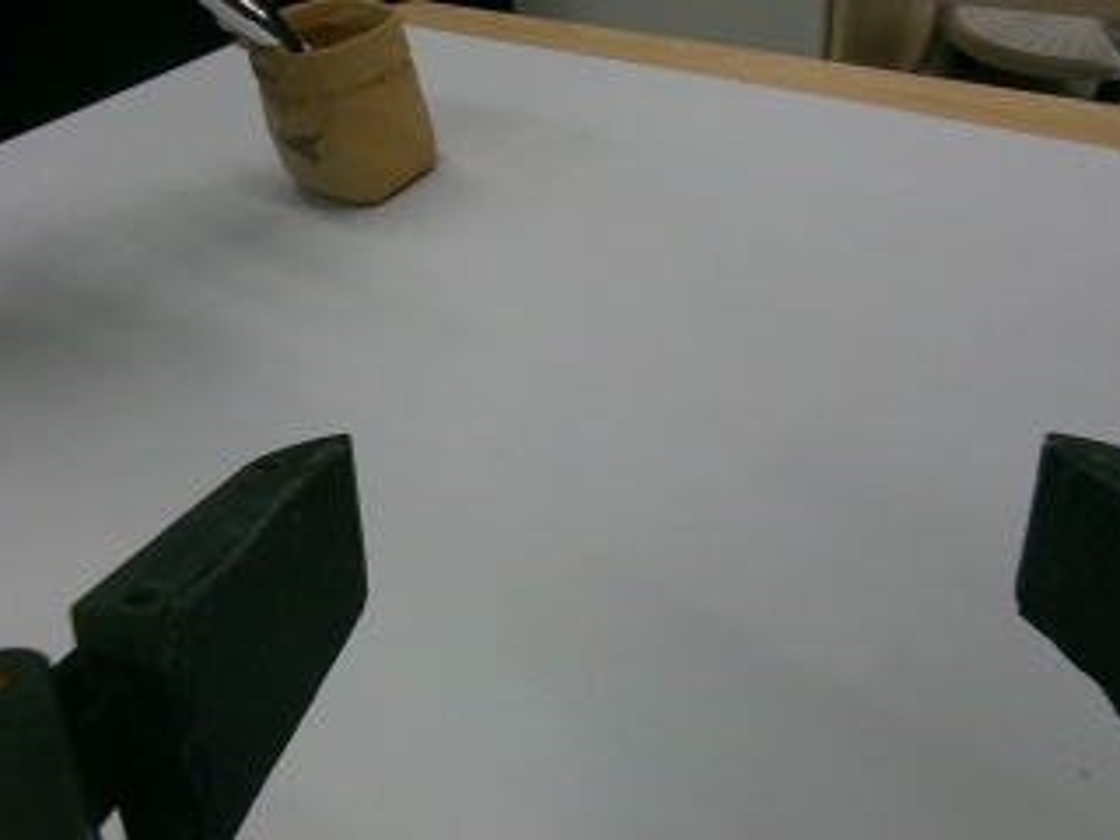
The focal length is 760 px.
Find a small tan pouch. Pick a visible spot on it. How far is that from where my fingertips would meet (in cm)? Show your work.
Where the fingertips would meet: pixel (681, 464), depth ≈ 11.2 cm
Small tan pouch: pixel (348, 113), depth ≈ 35.7 cm
Forward = object depth − fingertip depth = 35.7 − 11.2 = 24.5 cm
Right of the fingertips ≈ -13.7 cm
Down from the fingertips ≈ -15.0 cm
Total distance = √(forward² + right² + down²) = √(24.5² + (-13.7)² + (-15.0)²) = 31.8 cm
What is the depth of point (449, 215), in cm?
37.4
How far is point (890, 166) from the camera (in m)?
0.366
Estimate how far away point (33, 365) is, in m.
0.321
